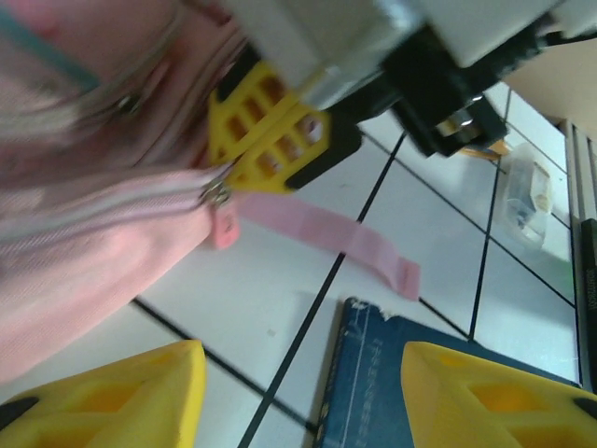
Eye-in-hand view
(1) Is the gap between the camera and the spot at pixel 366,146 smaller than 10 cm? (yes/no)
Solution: No
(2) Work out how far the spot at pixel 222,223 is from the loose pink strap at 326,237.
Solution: ~7.4 cm
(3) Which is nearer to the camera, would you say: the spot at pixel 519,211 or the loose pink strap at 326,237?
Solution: The loose pink strap at 326,237
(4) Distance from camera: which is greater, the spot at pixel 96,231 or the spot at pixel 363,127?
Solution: The spot at pixel 363,127
